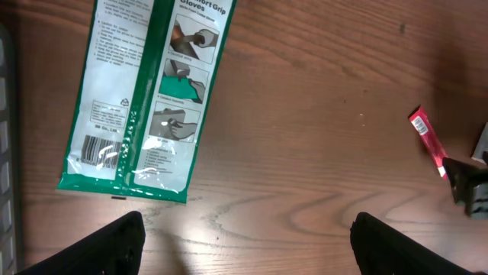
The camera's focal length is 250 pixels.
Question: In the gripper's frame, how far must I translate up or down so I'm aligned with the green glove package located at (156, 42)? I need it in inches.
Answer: You'd move 1.9 inches up.

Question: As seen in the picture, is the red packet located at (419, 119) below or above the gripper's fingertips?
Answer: In the picture, the red packet located at (419, 119) is above the gripper's fingertips.

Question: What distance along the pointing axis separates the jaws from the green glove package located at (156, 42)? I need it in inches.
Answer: Approx. 8.2 inches.

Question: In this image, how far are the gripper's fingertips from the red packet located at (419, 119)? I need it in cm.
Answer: I'd put it at 43.6 centimetres.

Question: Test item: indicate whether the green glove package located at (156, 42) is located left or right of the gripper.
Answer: Left, no doubt.

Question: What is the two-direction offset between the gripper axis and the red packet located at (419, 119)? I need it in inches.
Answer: Go 11.5 inches right and 3.2 inches down.

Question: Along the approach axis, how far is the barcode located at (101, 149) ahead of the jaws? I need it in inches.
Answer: 6.4 inches or so.

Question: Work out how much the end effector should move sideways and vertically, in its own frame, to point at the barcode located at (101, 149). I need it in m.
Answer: Move 0.156 metres left and 0.056 metres down.

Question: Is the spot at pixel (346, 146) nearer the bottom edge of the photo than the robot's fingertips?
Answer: No.

